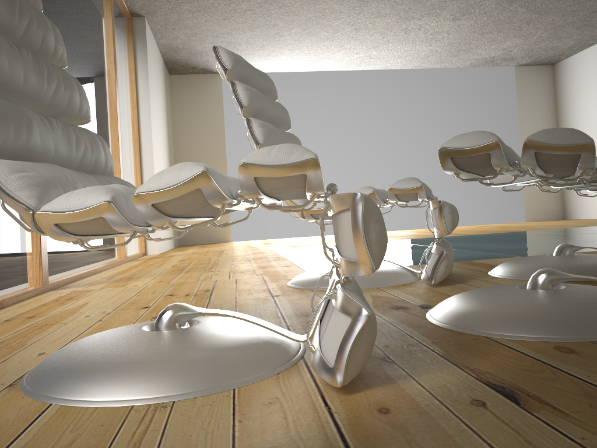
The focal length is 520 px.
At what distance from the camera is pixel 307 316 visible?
141 cm

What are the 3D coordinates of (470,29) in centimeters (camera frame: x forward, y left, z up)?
(632, -210, 219)

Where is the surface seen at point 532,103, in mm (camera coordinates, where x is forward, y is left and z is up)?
(8131, -3683, 1650)

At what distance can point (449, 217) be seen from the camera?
1770mm

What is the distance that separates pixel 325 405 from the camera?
2.40 feet

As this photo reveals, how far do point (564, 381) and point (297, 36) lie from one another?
5.90 metres

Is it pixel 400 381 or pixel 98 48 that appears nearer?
pixel 400 381

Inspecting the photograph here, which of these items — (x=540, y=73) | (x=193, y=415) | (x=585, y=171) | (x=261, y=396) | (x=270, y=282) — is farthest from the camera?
(x=540, y=73)

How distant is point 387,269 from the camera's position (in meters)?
2.01

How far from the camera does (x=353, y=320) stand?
0.77m

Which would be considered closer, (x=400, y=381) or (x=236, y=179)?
(x=400, y=381)

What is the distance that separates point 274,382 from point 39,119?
0.66m

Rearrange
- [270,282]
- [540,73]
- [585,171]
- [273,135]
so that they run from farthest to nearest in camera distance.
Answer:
[540,73]
[270,282]
[273,135]
[585,171]

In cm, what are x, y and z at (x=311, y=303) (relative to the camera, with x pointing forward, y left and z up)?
(122, -3, -22)

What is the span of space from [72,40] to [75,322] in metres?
2.26

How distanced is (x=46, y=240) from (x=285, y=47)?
187 inches

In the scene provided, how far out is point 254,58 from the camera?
6.92m

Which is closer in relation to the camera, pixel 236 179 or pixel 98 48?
pixel 236 179

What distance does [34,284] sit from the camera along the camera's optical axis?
2.35 meters

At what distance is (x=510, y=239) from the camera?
4.10 meters

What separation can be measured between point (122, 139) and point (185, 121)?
9.78 ft

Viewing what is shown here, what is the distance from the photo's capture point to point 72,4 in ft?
10.6

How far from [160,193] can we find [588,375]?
27.8 inches
